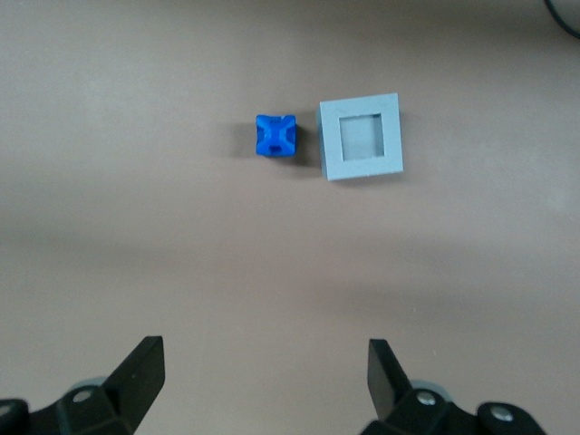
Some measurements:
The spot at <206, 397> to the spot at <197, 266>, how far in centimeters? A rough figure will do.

20

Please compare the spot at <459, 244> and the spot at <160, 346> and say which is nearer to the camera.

spot at <160, 346>

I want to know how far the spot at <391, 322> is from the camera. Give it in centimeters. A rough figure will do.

51

